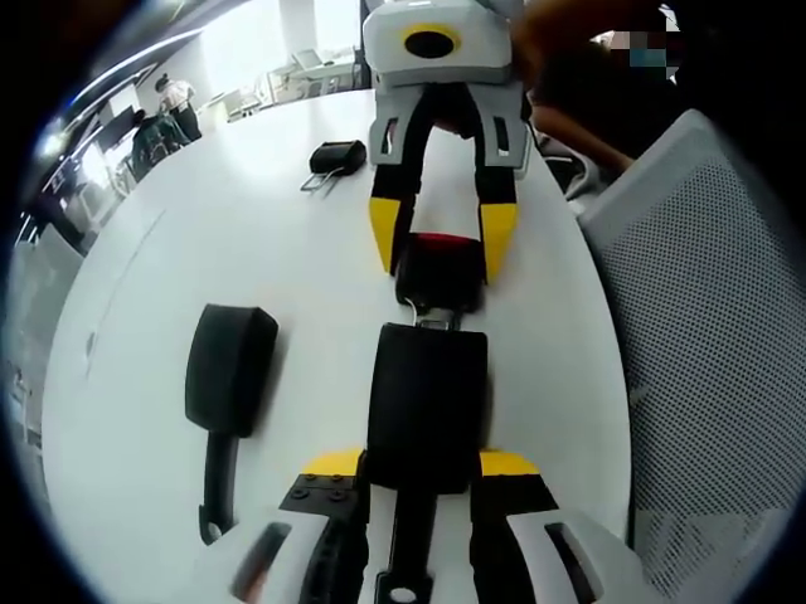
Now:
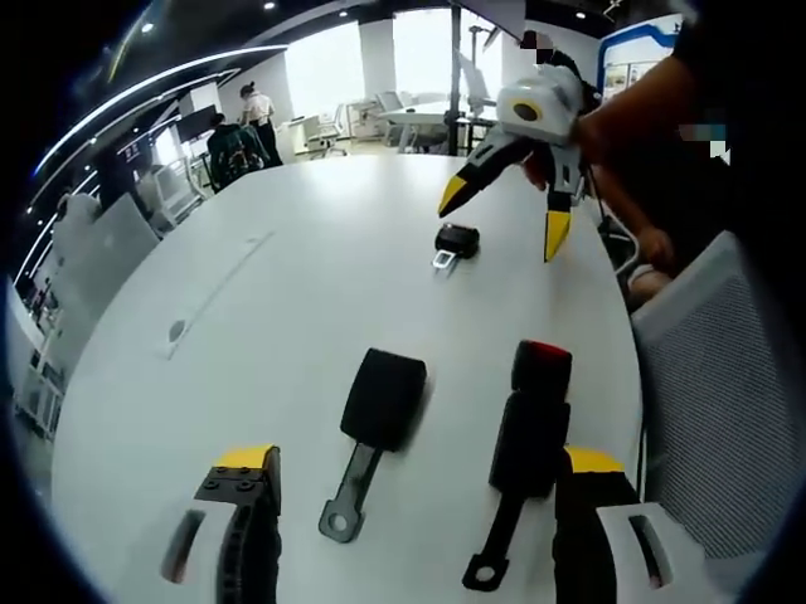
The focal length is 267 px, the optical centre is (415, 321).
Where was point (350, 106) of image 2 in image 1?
[271, 73]
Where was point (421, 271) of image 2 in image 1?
[291, 200]
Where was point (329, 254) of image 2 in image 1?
[204, 213]
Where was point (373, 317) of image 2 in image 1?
[232, 267]
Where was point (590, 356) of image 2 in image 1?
[523, 265]
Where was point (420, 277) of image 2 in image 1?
[288, 207]
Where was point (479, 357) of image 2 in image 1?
[351, 287]
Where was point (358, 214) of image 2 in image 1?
[241, 164]
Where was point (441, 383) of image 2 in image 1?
[300, 331]
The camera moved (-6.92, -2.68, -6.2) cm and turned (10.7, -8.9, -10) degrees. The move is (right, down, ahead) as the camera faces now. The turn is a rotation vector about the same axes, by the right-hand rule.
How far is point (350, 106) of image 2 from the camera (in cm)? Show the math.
In image 1: (271, 73)
Lens distortion: too large to triangulate
Depth ≈ 318.5 cm
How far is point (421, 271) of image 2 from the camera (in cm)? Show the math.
In image 1: (291, 200)
Lens distortion: too large to triangulate
Depth ≈ 30.6 cm
